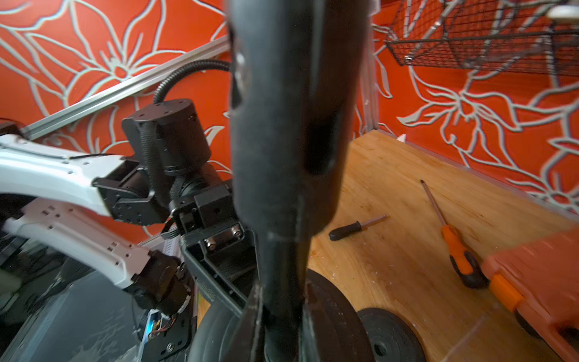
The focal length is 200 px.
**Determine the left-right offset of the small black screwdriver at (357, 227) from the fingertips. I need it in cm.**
Measured sideways from the fingers, the position of the small black screwdriver at (357, 227) is 16.9cm to the right.

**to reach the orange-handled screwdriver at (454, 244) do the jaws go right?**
Yes.

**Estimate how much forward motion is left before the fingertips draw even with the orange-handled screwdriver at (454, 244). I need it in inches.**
The approach-axis offset between the TCP and the orange-handled screwdriver at (454, 244) is 8.4in.

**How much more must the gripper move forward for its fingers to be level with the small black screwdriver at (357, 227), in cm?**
Counting only the direction the gripper points, the small black screwdriver at (357, 227) is ahead of the jaw tips by 31.1cm.

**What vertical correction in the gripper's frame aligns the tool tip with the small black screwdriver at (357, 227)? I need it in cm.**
The up/down offset of the small black screwdriver at (357, 227) from the tool axis, in gripper coordinates, is 22.0cm down.

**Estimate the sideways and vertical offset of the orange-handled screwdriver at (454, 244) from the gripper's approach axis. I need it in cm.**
To line the gripper up with the orange-handled screwdriver at (454, 244) in its own frame, it should move 30.3cm to the right and 17.5cm down.

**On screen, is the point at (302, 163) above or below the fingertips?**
In the photo, the point at (302, 163) is above the fingertips.

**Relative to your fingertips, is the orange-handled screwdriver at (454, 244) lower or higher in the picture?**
The orange-handled screwdriver at (454, 244) is higher in the picture.

